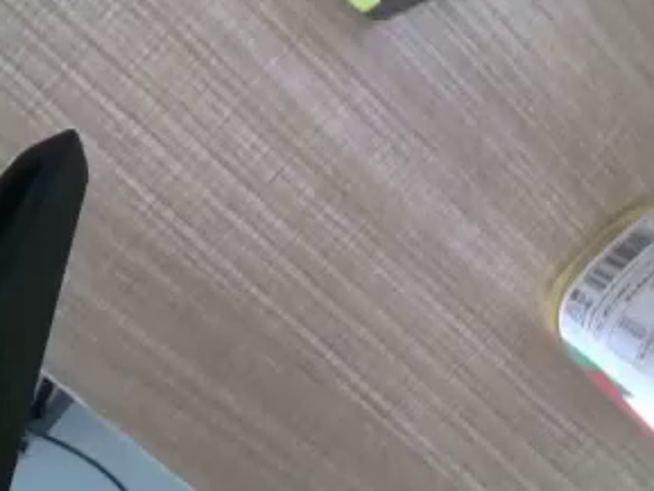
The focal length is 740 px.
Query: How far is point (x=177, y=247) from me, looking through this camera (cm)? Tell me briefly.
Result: Around 22.8cm.
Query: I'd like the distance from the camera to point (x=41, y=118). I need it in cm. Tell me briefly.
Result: 21.4cm from the camera.
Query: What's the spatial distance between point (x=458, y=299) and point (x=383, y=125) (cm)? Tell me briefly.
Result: 6.3cm
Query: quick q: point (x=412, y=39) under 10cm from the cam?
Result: No
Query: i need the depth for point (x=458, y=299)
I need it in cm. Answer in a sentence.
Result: The depth is 24.7cm.
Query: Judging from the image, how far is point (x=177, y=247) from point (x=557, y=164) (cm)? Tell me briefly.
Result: Around 12.6cm, point to point.
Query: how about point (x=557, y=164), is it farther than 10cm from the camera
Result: Yes
